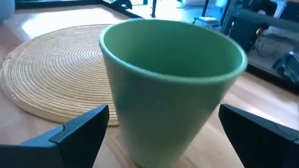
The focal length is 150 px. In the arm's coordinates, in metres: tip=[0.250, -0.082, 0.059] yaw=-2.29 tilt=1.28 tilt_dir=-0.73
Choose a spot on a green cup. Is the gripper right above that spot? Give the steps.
Green cup: pixel (170, 84)
Where the gripper would land: (158, 160)
Offset right in the picture ≈ -0.005 m, after correcting for the viewing angle (in raw pixels, the point is right of the landing spot)
Offset up in the picture ≈ -0.026 m, after correcting for the viewing angle (in raw pixels, the point is above the landing spot)
Picture right, in the arm's axes = (cos(yaw), sin(yaw)) = (cos(-2.29), sin(-2.29)) = (-0.659, -0.752)
Picture up, in the arm's axes = (-sin(yaw), cos(yaw)) = (0.752, -0.659)
Move = offset right * picture right + offset up * picture up = -0.005 * (-0.659, -0.752) + (-0.026) * (0.752, -0.659) = (-0.016, 0.021) m
New position = tip + move = (0.250, -0.082) + (-0.016, 0.021) = (0.234, -0.061) m
Distance to move = sqrt((-0.016)^2 + 0.021^2) = 0.026 m
Lined up (within 0.02 m)? 0.026 >= 0.02, so no
